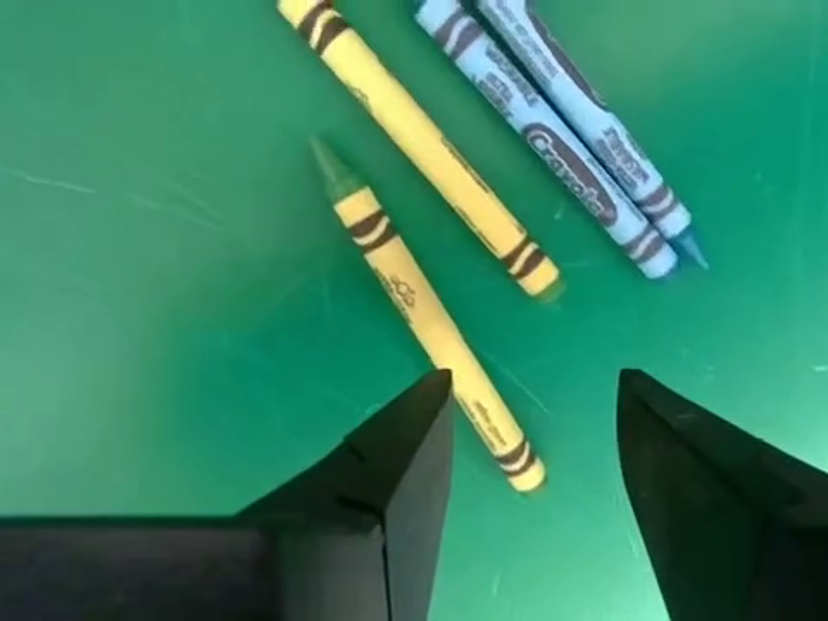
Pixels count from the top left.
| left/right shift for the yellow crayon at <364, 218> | 0.036 m left |
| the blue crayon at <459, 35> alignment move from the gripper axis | 0.017 m left, then 0.067 m up |
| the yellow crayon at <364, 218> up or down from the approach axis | up |
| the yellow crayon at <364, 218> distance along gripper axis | 0.017 m |
